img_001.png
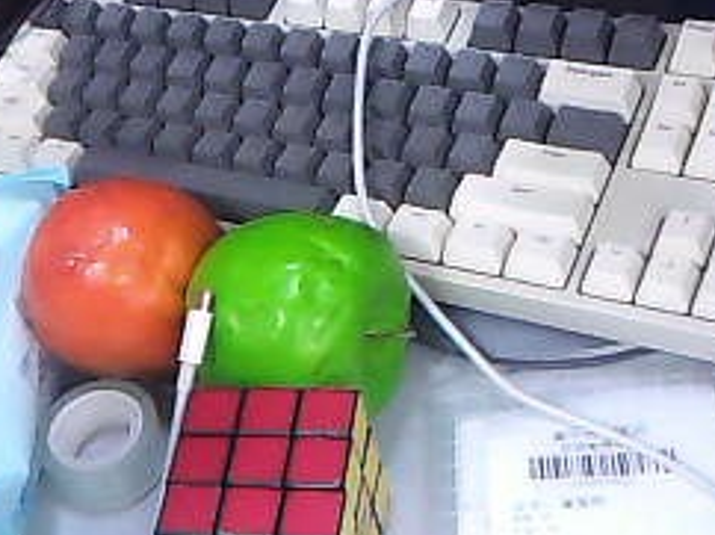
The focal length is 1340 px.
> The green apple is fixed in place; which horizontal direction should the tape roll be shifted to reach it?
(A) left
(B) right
(B)
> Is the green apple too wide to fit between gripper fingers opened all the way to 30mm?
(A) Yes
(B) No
(A)
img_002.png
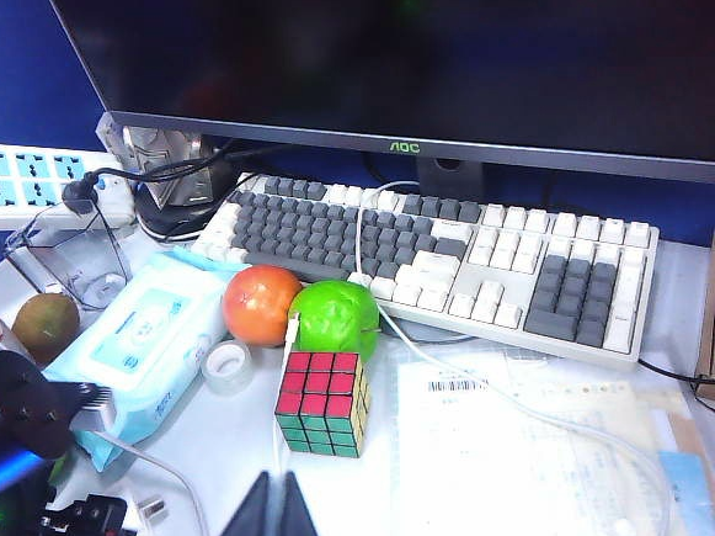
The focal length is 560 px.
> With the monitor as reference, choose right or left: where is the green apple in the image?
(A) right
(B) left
(B)
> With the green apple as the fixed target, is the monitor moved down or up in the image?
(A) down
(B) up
(A)
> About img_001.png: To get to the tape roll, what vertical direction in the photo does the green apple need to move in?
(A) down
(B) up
(A)
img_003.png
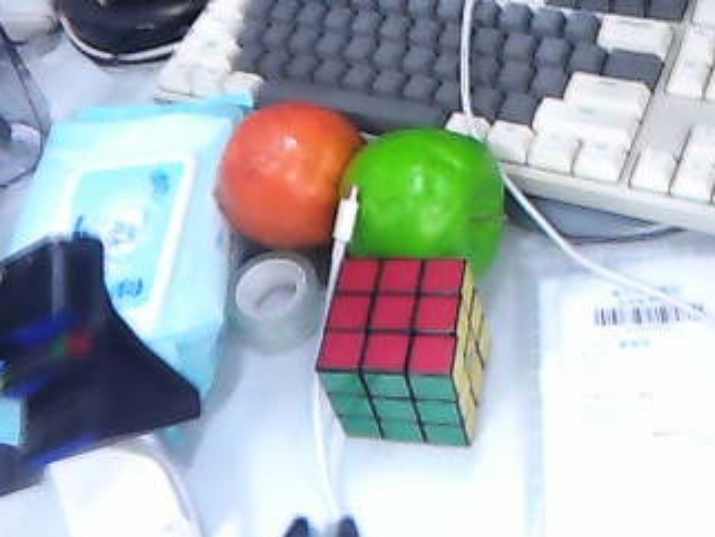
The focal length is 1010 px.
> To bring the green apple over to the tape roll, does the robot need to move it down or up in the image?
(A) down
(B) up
(A)
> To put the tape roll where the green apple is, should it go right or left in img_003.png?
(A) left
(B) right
(B)
